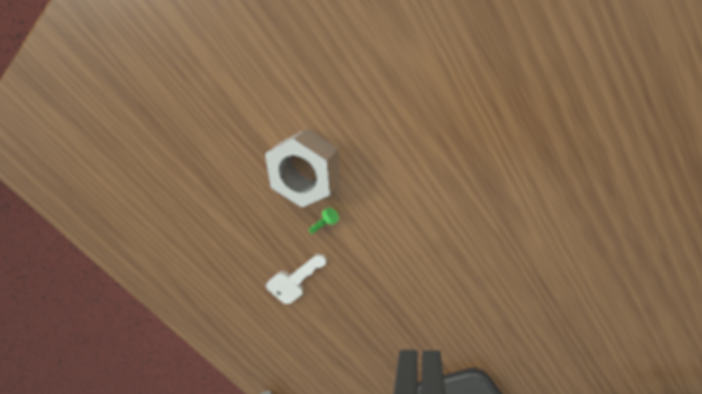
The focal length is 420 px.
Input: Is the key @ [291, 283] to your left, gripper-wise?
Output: yes
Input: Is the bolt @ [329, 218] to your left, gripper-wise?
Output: yes
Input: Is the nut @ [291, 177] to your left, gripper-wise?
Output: yes
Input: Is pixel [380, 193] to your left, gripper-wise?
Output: yes
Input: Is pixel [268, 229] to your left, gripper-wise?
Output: yes
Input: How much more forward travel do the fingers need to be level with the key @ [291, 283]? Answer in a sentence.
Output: Looking down the gripper's axis, the fingertips are behind the key @ [291, 283] by 4.3 inches.
